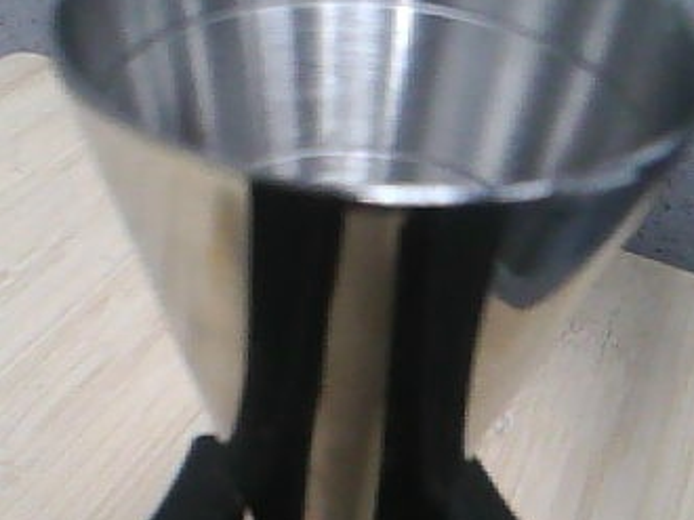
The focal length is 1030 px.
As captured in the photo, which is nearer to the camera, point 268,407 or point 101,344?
point 268,407

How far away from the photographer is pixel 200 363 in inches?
3.37

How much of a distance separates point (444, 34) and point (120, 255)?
0.545 feet

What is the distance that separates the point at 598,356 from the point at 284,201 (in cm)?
20.2

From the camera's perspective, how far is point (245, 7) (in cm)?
10.7

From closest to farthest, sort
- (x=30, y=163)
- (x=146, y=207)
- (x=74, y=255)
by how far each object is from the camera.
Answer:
(x=146, y=207), (x=74, y=255), (x=30, y=163)

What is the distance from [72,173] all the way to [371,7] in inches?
7.62

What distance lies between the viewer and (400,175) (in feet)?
0.391

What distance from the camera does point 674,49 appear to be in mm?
97

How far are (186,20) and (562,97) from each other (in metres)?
0.040

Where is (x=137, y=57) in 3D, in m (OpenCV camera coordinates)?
(-0.020, -0.019, 0.097)

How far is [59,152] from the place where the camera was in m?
0.296

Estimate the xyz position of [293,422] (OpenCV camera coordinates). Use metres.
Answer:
(-0.004, 0.013, 0.082)

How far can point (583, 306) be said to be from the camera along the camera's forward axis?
0.883 ft

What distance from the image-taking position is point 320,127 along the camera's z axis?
11.7 centimetres

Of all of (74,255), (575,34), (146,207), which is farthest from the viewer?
(74,255)

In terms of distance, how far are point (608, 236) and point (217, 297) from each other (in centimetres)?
2.9

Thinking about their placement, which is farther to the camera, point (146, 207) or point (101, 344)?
point (101, 344)

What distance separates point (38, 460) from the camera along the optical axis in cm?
20.7

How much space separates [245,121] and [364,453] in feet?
0.141

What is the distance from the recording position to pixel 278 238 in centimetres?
6.7

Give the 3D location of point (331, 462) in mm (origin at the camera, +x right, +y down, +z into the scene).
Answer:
(-1, 17, 86)

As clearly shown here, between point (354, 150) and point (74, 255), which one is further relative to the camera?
point (74, 255)
